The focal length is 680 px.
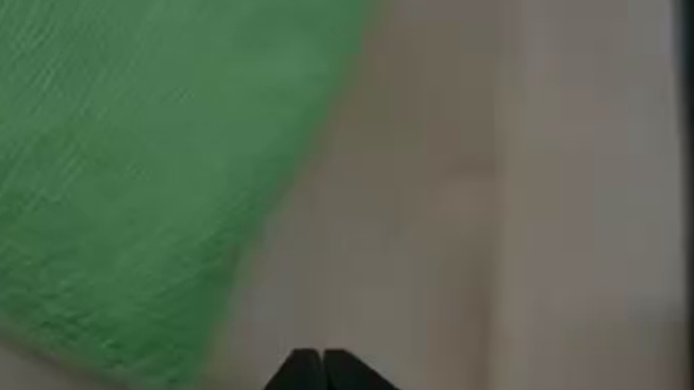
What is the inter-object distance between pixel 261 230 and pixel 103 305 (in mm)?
35

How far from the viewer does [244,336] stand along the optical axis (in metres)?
0.125

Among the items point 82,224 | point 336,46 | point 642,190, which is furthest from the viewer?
point 642,190

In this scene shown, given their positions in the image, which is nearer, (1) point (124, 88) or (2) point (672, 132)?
(1) point (124, 88)

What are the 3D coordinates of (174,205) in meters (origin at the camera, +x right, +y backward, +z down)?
(-0.033, -0.125, 0.002)

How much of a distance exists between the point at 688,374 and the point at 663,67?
83 mm

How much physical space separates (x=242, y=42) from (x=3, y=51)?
1.86 inches

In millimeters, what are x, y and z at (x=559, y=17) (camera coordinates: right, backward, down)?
(54, -189, -45)

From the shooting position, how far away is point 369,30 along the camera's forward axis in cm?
16.1

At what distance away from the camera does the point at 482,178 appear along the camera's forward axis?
161 millimetres

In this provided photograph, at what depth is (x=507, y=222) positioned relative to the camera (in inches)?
6.29

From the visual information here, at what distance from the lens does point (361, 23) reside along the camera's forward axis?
0.160 m

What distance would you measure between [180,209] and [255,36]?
43 millimetres

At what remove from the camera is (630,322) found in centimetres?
16.5

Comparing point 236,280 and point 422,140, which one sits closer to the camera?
point 236,280

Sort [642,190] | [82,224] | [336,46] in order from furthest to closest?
[642,190] → [336,46] → [82,224]

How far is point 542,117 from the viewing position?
17.5 cm

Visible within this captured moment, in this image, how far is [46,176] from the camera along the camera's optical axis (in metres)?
0.117

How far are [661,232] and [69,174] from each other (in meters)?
0.143

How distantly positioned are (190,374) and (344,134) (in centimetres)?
6.2

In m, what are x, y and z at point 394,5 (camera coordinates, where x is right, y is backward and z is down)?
(0.010, -0.167, -0.044)

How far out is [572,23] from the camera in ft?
0.624

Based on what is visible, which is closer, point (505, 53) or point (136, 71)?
point (136, 71)
